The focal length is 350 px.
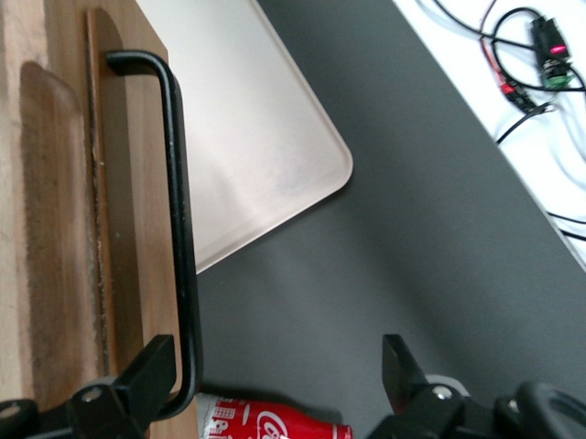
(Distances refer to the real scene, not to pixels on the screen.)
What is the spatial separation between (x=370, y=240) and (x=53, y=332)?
13.88 inches

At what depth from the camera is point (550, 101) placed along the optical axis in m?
0.447

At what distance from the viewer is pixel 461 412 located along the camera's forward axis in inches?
3.53

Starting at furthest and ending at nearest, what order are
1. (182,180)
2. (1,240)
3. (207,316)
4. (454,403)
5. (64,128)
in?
1. (207,316)
2. (182,180)
3. (64,128)
4. (1,240)
5. (454,403)

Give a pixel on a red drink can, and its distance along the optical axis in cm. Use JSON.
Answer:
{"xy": [275, 426], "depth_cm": 37.8}

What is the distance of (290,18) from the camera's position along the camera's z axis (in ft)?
1.447

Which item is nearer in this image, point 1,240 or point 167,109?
point 1,240

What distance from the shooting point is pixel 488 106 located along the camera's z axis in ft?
1.480

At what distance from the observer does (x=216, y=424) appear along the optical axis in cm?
37.8

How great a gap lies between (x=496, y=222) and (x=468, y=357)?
16.6 centimetres

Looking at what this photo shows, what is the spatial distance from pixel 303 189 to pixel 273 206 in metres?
0.042

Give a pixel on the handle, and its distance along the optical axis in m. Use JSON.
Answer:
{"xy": [181, 209], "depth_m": 0.161}

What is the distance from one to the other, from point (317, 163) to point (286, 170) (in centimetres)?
3.9

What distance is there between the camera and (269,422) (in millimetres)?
380

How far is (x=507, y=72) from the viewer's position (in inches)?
17.78

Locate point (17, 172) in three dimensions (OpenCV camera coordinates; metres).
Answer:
(-0.092, -0.016, 0.115)

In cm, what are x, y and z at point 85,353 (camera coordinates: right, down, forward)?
(-8.0, 5.0, 13.1)

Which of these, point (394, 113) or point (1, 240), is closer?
point (1, 240)

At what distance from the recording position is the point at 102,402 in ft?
0.308
